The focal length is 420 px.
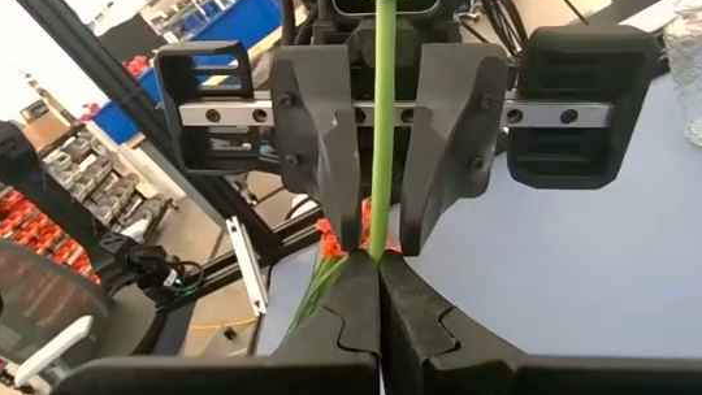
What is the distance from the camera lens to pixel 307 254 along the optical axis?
25.72 inches

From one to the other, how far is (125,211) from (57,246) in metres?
0.632

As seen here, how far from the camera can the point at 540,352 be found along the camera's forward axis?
34.1 centimetres

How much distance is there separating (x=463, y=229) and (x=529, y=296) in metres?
0.131

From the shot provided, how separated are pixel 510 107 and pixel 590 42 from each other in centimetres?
3.3

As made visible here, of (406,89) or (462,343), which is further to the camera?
(406,89)

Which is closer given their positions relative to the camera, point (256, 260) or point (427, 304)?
point (427, 304)

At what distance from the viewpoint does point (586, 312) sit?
34.5 centimetres

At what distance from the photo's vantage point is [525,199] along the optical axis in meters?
0.480

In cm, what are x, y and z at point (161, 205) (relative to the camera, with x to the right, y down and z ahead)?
(-176.7, 8.1, 383.3)

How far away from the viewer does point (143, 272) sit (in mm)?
724

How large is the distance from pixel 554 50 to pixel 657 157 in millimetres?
353

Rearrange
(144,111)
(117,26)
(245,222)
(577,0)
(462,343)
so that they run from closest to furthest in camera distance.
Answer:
(462,343) < (144,111) < (245,222) < (577,0) < (117,26)

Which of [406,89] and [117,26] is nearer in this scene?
[406,89]

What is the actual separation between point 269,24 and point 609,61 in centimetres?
223.0

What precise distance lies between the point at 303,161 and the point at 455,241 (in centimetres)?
36.1

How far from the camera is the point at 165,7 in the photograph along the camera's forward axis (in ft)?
11.117

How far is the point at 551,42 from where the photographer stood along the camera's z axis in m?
0.153

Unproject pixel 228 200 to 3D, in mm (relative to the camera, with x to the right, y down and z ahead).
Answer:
(-185, 5, 624)

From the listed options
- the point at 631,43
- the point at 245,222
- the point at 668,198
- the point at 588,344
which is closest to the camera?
the point at 631,43

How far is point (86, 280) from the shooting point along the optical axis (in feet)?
5.764

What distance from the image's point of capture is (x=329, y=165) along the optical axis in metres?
0.121

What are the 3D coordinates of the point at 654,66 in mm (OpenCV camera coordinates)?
(106, -45, 149)
